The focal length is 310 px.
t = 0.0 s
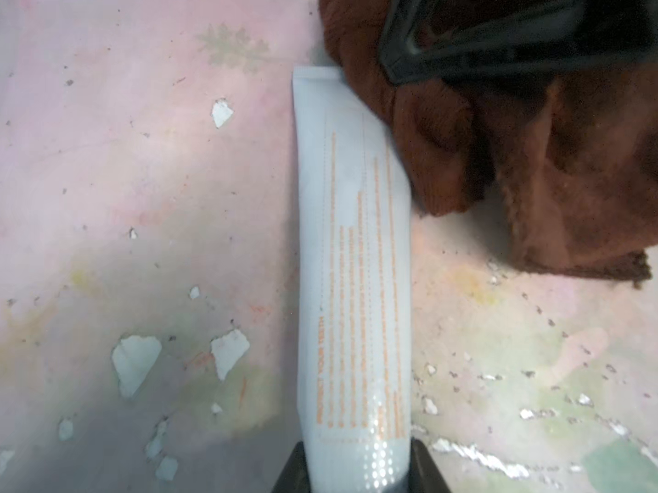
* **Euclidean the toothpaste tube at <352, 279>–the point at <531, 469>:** 0.081 metres
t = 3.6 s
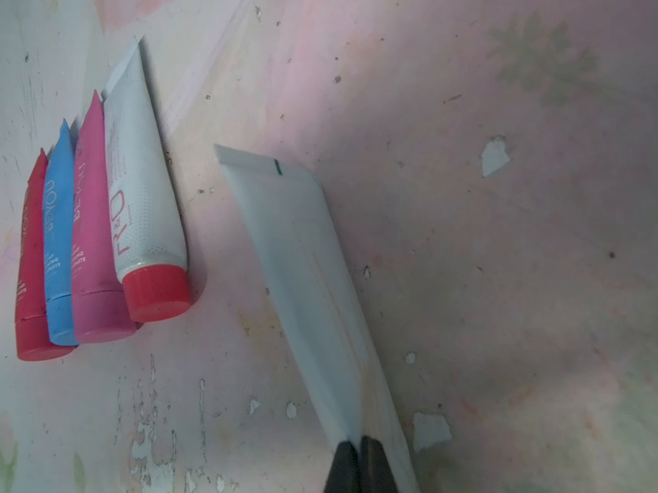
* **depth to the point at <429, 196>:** 0.112 metres
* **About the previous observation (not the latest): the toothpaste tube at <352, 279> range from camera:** 0.097 metres
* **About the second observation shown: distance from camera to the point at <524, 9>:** 0.100 metres
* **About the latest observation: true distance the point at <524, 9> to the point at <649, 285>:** 0.090 metres
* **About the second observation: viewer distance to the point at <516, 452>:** 0.091 metres
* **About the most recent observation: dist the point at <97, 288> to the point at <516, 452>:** 0.212 metres
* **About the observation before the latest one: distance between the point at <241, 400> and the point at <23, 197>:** 0.123 metres
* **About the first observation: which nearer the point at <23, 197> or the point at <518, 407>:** the point at <518, 407>
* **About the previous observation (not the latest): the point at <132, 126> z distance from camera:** 0.144 metres
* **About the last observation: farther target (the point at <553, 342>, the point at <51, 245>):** the point at <51, 245>
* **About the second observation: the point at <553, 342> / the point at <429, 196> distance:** 0.061 metres
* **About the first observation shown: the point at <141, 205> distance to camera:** 0.134 metres
